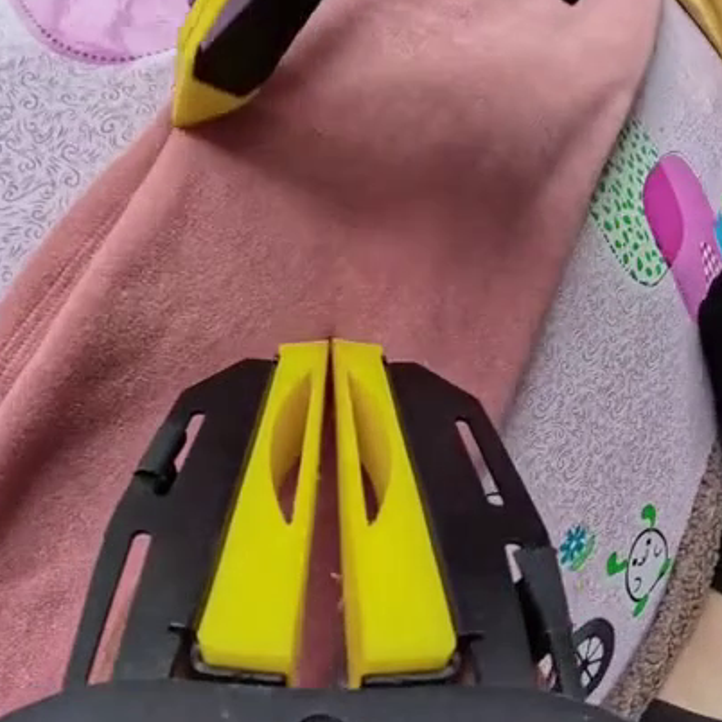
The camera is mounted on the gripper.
The range from the camera to pixel (545, 354) is 9.5 in.
The actual distance between pixel (683, 374) and pixel (69, 449) is close to 13.9 in.
Looking through the camera, pixel (387, 92) is about 8.4 in away.
Judging by eye, pixel (683, 374) is 12.0 in from the camera.
The camera sees pixel (676, 598) at a depth of 10.0 in.
Between pixel (676, 153) and pixel (69, 449), the one that comes first in depth is pixel (69, 449).
